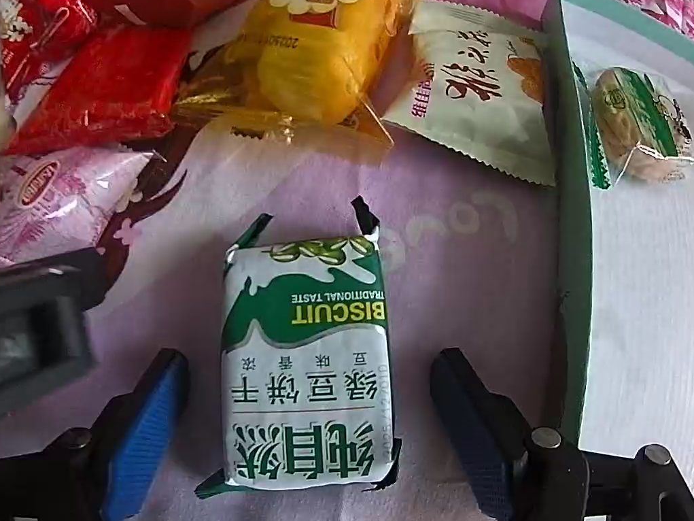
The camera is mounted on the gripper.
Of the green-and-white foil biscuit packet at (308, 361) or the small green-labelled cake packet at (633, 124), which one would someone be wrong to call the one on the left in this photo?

the small green-labelled cake packet

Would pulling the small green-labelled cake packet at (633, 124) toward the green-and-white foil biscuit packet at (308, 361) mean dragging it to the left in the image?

yes

